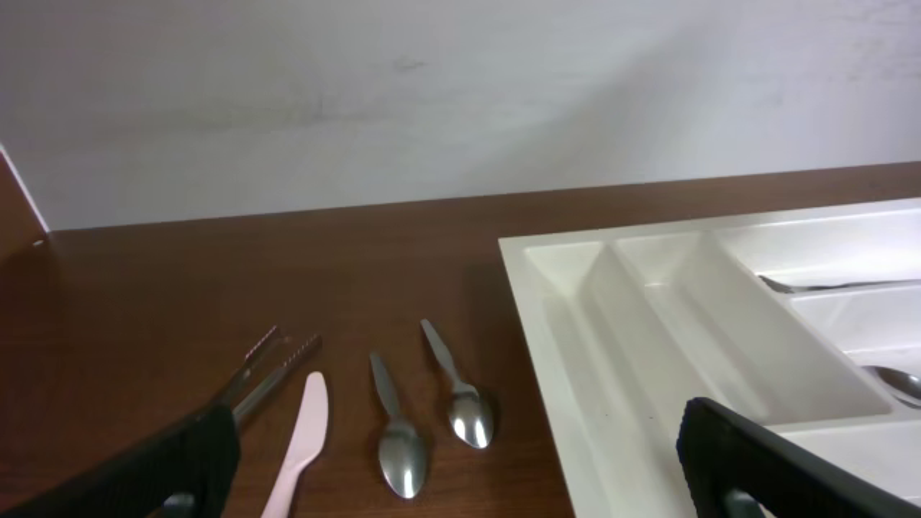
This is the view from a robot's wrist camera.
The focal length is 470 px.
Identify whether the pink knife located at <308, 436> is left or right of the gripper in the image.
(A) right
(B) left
B
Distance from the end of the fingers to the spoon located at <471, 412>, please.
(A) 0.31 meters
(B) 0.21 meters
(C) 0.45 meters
B
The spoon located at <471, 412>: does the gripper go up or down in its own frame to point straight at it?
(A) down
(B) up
A
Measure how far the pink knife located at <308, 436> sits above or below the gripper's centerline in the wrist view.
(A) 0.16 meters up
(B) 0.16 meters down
B
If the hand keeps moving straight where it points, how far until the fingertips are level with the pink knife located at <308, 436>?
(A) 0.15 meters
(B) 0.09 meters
A
